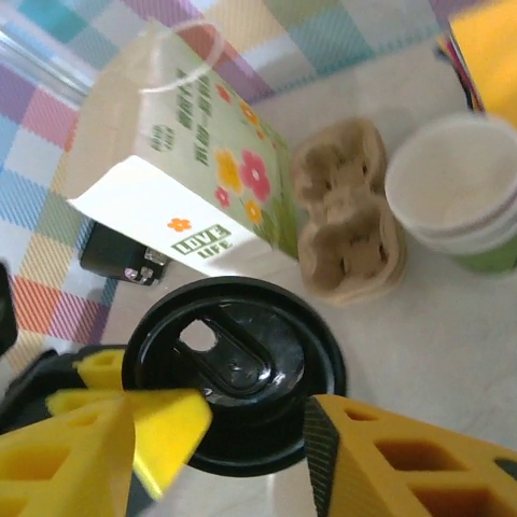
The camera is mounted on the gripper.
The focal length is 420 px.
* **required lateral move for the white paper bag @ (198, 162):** left
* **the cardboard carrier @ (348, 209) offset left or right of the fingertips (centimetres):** right 13.6
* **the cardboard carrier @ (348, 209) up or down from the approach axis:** down
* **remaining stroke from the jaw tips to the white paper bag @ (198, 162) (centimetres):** 35.4
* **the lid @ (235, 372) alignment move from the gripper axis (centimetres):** right 0.7, down 4.9
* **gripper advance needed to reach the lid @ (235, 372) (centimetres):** 7.2
